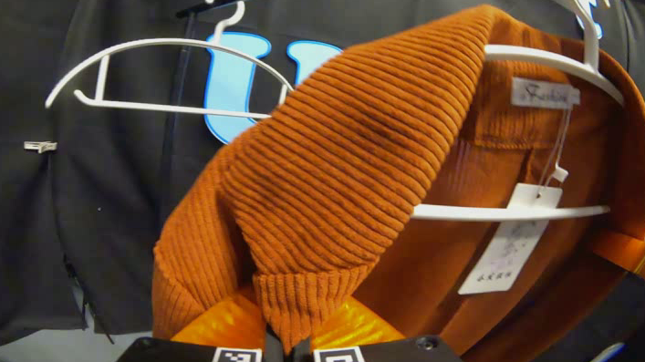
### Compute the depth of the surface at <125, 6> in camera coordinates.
It's roughly 55.6 cm from the lens.

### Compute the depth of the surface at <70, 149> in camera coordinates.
It's roughly 65.3 cm from the lens.

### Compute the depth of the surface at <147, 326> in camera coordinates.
It's roughly 92.3 cm from the lens.

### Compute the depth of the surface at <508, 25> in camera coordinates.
It's roughly 9.1 cm from the lens.

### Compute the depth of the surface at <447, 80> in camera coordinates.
It's roughly 8.2 cm from the lens.

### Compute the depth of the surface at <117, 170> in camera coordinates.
It's roughly 70.5 cm from the lens.

